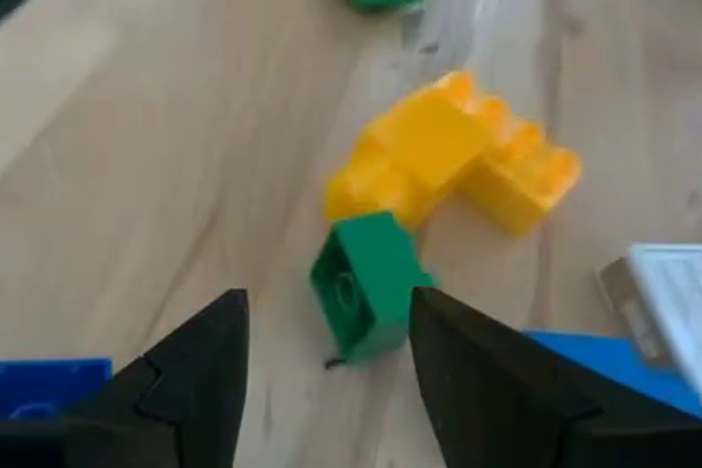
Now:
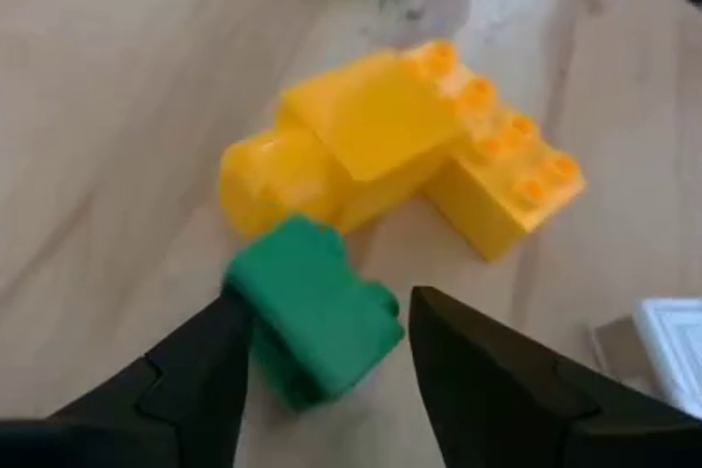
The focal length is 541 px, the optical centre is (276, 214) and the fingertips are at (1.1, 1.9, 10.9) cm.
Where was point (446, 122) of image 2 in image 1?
[478, 136]
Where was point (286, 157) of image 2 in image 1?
[374, 173]
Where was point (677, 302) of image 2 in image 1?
[658, 246]
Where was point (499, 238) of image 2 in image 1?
[526, 218]
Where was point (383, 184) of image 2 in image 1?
[441, 185]
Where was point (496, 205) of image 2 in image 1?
[520, 194]
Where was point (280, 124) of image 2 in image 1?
[365, 150]
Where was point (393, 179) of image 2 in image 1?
[447, 181]
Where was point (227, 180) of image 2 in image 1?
[335, 196]
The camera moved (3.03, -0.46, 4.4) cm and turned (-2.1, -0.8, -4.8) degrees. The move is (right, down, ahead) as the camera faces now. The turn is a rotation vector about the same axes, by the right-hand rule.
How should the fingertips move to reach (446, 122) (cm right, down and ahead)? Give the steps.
In image 1: (478, 136)
Lens distortion: small
With the camera's turn undone = (478, 136) rotated by (2.1, 0.8, 4.8) degrees = (495, 133)
Shift in x = 495 - 446 = 49 px
Pixels from centre = 495 - 276 = 219 px
Depth = (focal length × move right - pixels from centre × move ahead) / shift = (541 × 3.03 - 219 × 4.4) / 49 = (1639.23 - 963.6) / 49 = 675.63 / 49 = 13.8 cm
Right of the camera = (x - centre x) × depth / focal length = (446 - 276) × 13.8 / 541 = 4.3 cm
Down from the camera = (y - centre y) × depth / focal length = (122 - 214) × 13.8 / 541 = -2.3 cm
From the fingertips = (right, down, depth) - fingertips = (4.3, -2.3, 13.8) - (1.1, 1.9, 10.9) = (3.2, -4.2, 2.9) cm
Is that point where the fingertips would close? no
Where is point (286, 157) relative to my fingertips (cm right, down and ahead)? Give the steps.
In image 1: (374, 173)
Lens distortion: small
With the camera's turn undone = (374, 173) rotated by (2.1, 0.8, 4.8) degrees = (386, 162)
Shift in x = 386 - 286 = 100 px
Pixels from centre = 386 - 276 = 110 px
Depth = (focal length × move right - pixels from centre × move ahead) / shift = (541 × 3.03 - 110 × 4.4) / 100 = (1639.23 - 484) / 100 = 1155.23 / 100 = 11.6 cm
Right of the camera = (x - centre x) × depth / focal length = (286 - 276) × 11.6 / 541 = 0.2 cm
Down from the camera = (y - centre y) × depth / focal length = (157 - 214) × 11.6 / 541 = -1.2 cm
From the fingertips = (right, down, depth) - fingertips = (0.2, -1.2, 11.6) - (1.1, 1.9, 10.9) = (-0.9, -3.1, 0.7) cm
Is that point where the fingertips would close? no
